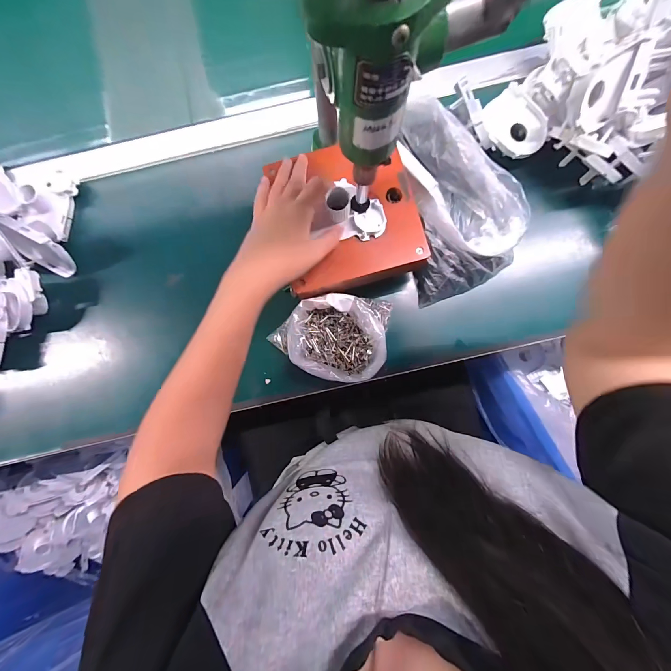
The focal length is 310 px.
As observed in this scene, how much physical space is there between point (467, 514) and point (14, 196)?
0.61 m

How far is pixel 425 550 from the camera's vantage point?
0.22 meters

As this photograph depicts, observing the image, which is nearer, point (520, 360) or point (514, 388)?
point (514, 388)

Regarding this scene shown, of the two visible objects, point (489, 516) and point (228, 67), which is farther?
point (228, 67)

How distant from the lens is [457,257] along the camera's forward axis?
36.1 cm

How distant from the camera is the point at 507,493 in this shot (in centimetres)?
23.0

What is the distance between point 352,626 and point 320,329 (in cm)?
26.2

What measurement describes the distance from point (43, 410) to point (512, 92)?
2.365 ft

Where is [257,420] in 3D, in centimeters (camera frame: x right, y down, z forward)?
(-12.7, 13.9, 49.9)

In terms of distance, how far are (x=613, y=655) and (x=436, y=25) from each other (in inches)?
13.18

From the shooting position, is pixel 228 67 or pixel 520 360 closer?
pixel 228 67

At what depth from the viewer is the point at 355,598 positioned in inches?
8.14

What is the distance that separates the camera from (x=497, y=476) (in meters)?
0.25

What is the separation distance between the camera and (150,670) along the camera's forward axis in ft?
0.55

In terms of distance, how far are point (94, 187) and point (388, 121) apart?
16.80 inches

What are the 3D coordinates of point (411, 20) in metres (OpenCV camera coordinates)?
(0.034, -0.143, 0.139)

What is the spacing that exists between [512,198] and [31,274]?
1.890 feet

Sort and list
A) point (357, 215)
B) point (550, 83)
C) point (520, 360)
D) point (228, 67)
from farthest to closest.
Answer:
point (520, 360), point (228, 67), point (550, 83), point (357, 215)

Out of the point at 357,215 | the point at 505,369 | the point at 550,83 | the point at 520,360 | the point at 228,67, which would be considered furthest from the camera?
the point at 520,360

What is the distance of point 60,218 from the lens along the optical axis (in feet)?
1.33

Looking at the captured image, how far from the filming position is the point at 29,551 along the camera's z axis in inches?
23.67

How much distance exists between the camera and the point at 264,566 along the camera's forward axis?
0.22m

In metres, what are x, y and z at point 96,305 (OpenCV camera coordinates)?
(-0.323, -0.041, 0.413)
